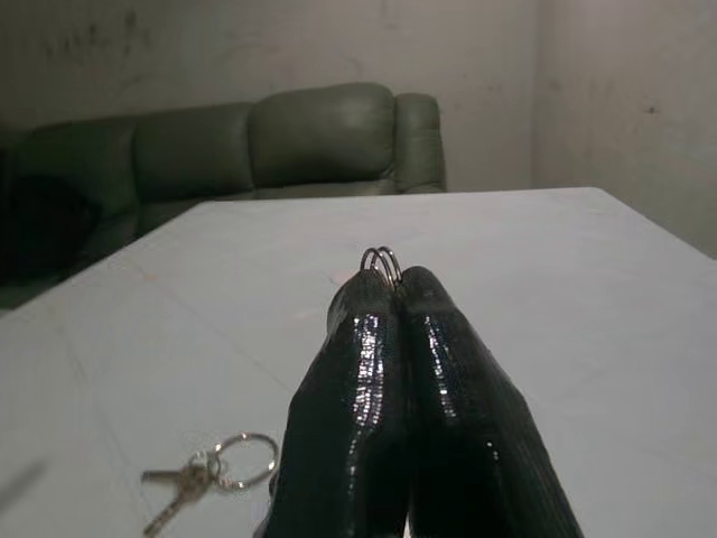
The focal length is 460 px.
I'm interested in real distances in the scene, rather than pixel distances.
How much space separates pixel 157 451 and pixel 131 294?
283 millimetres

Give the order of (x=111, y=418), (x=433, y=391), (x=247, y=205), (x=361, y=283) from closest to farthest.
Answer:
(x=433, y=391) → (x=361, y=283) → (x=111, y=418) → (x=247, y=205)

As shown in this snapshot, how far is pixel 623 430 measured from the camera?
0.847ft

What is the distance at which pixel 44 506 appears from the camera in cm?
24.8

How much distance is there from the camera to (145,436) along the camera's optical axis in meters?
0.290

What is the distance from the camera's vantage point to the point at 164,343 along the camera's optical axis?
1.317 ft

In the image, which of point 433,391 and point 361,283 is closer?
point 433,391

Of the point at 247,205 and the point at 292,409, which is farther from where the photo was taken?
the point at 247,205

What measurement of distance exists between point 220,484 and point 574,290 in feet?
1.141

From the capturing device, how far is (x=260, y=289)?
492 mm

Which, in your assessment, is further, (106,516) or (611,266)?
(611,266)

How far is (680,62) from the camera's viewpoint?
0.753 meters

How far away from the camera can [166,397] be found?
1.074 feet

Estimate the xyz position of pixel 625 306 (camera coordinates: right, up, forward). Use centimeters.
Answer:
(23.5, -3.6, 39.3)

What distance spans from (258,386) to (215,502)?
9.9 cm

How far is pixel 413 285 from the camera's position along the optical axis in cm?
8.5

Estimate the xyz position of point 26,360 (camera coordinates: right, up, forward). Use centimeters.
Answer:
(-28.7, -8.3, 39.4)

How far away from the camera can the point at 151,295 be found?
1.656 ft

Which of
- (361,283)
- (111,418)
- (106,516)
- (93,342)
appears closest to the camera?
(361,283)

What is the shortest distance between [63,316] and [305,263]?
262 mm

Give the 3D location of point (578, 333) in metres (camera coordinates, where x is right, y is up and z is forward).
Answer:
(0.177, -0.055, 0.360)

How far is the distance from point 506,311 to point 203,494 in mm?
281

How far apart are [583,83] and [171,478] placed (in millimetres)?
1119
